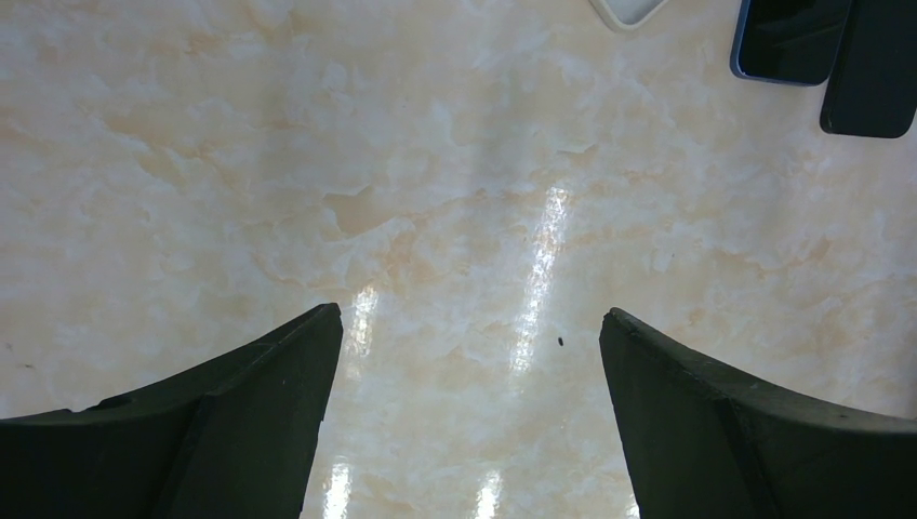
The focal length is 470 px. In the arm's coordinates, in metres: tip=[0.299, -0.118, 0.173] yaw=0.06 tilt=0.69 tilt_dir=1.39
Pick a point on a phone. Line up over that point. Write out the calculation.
Phone: pixel (787, 29)
Going straight down, the gripper lands at: (419, 239)
Error right in the image ≈ 0.244 m
Error up in the image ≈ 0.137 m
Image right, in the arm's axes = (cos(yaw), sin(yaw)) = (cos(0.06), sin(0.06)) = (0.998, 0.060)
Image up, in the arm's axes = (-sin(yaw), cos(yaw)) = (-0.060, 0.998)
Move = error right × image right + error up × image up = 0.244 × (0.998, 0.060) + 0.137 × (-0.060, 0.998) = (0.235, 0.151) m
New position = tip + move = (0.299, -0.118) + (0.235, 0.151) = (0.534, 0.033) m
Length of the move = √(0.235² + 0.151²) = 0.279 m
Lined up to begin with (within 0.02 m)? 0.279 ≥ 0.02, so no
